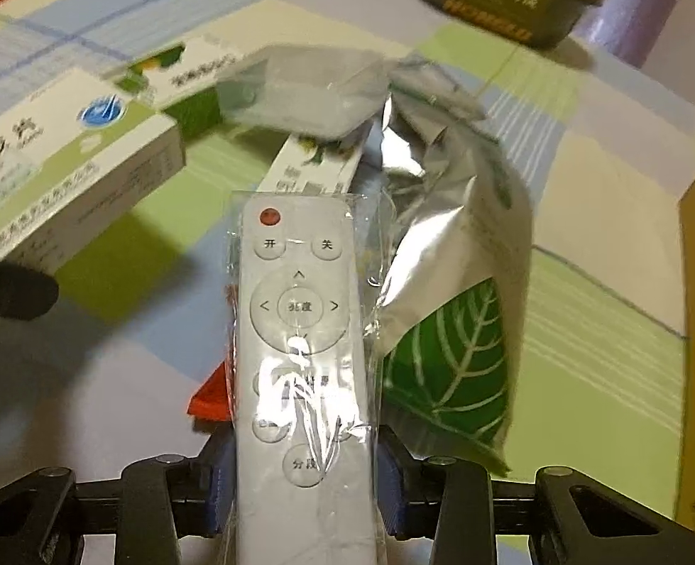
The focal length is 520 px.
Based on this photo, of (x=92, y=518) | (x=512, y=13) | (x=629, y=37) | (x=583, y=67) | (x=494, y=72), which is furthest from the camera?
(x=629, y=37)

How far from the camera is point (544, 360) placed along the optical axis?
24.5 centimetres

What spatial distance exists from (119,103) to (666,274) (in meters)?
0.340

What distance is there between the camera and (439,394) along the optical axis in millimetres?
188

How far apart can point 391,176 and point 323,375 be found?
0.129 m

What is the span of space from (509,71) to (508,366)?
33.9 centimetres

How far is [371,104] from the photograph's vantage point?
26.6 centimetres

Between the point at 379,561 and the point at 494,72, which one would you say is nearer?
the point at 379,561

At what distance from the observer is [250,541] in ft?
0.377

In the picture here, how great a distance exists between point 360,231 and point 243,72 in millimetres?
171

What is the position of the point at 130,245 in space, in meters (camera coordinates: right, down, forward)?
(-0.099, -0.018, 0.230)

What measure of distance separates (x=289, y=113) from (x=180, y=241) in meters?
0.089

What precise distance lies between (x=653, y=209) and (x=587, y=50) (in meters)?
0.306

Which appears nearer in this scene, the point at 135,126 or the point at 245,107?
the point at 135,126

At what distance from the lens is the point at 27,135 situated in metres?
0.164

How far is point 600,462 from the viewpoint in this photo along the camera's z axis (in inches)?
8.47

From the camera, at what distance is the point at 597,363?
0.827ft

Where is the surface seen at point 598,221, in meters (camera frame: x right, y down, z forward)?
(0.170, -0.042, 0.331)

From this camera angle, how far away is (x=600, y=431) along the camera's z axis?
0.226 metres

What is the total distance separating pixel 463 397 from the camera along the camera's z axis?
0.633ft

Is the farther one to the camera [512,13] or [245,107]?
[512,13]

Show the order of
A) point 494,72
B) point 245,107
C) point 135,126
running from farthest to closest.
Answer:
point 494,72, point 245,107, point 135,126

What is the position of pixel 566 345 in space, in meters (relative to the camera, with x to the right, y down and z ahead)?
(0.112, 0.031, 0.255)
